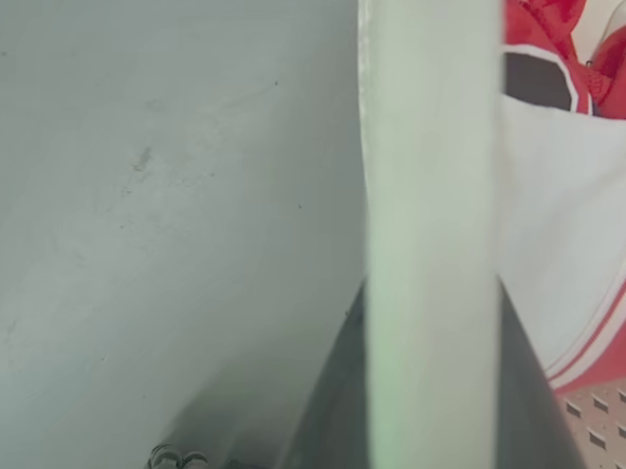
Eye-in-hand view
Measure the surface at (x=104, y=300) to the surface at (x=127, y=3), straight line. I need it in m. 0.232
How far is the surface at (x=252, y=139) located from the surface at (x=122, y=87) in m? 0.102
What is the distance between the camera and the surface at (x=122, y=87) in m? 0.434
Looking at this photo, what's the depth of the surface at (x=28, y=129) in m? 0.441
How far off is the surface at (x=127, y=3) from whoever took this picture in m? 0.422
